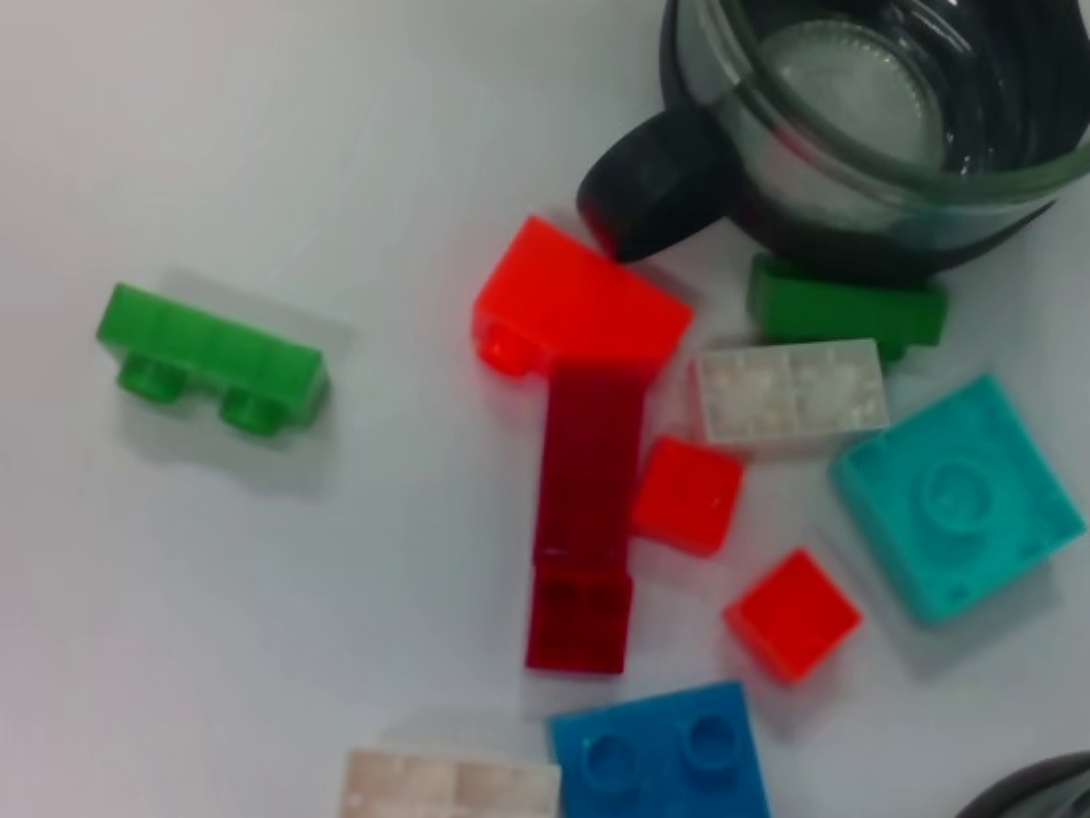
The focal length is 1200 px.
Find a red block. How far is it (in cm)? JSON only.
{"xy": [791, 618], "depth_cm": 19.8}
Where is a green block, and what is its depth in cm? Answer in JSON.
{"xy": [271, 384], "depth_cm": 18.8}
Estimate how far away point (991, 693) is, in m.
0.210
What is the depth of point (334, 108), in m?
0.211
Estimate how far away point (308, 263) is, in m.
0.204
